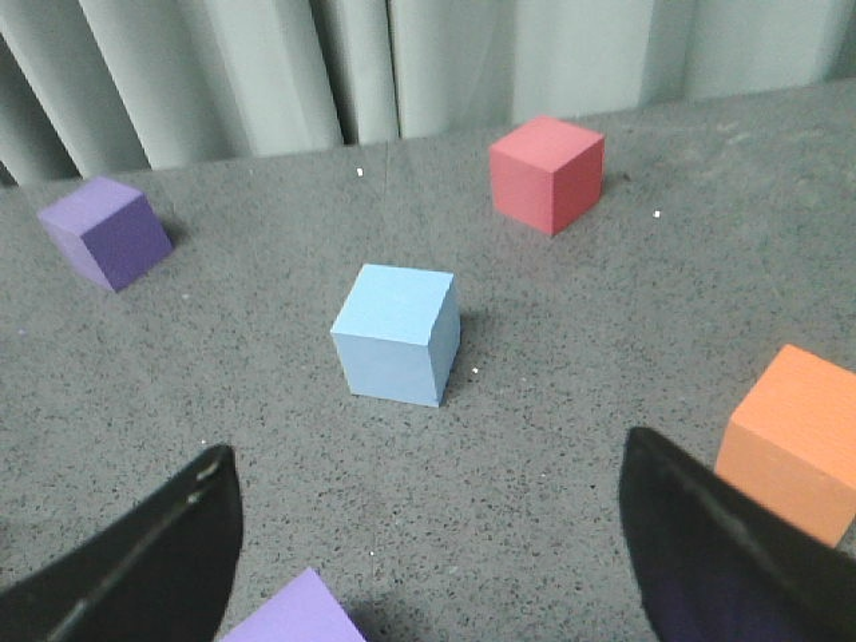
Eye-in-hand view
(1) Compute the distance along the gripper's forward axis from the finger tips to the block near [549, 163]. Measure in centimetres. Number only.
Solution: 38.4
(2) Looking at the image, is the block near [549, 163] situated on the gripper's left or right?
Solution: right
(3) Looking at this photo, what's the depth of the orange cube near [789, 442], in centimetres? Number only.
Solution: 29.3
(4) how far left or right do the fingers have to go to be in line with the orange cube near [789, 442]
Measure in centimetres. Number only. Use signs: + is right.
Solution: 15.7
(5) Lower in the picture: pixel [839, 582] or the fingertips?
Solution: pixel [839, 582]
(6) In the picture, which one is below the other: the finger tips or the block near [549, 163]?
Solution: the finger tips
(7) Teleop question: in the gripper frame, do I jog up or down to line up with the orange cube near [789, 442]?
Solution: down
